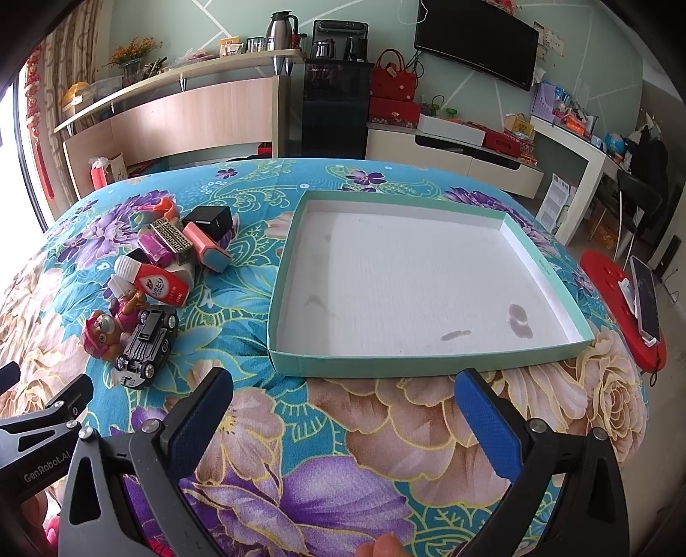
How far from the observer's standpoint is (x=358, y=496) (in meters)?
0.12

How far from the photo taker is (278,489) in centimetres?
11.7

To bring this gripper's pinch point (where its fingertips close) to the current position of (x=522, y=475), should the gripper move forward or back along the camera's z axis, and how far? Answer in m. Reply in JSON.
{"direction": "back", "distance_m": 0.086}

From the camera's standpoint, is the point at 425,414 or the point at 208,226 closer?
the point at 425,414

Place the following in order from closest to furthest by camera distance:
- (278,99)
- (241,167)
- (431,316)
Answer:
(431,316), (241,167), (278,99)

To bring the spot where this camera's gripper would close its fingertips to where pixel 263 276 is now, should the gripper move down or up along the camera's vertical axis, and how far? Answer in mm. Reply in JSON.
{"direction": "up", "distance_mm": 54}

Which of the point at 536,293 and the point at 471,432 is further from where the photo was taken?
the point at 536,293

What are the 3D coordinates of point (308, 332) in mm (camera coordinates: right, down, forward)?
(-26, 28, 197)

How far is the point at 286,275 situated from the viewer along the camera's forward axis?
0.22 m

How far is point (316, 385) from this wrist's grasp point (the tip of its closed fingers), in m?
0.05

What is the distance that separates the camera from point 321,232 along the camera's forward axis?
29.0 centimetres

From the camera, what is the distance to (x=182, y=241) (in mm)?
211

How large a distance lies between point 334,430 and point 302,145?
1.34 meters

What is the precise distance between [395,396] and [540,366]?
139 mm

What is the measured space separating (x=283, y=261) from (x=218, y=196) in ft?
0.74

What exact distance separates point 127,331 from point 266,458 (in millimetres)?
159

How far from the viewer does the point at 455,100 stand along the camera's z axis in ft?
4.19

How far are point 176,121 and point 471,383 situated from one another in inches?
68.86

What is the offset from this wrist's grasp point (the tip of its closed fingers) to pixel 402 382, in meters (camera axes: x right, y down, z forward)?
(0.041, 0.025, 0.044)

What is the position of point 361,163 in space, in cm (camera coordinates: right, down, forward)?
(3.7, -24.6, 44.9)

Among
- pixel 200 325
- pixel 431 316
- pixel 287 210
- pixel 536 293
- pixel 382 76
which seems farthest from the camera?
pixel 382 76

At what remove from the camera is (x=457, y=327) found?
0.677 feet

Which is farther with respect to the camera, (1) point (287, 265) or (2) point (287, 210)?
(2) point (287, 210)

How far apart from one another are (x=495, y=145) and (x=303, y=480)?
6.090 ft

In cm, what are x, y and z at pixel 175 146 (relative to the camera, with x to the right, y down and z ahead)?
(-101.0, -90.1, 117.5)

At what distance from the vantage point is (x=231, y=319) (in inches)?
7.83

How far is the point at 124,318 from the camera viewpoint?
0.17m
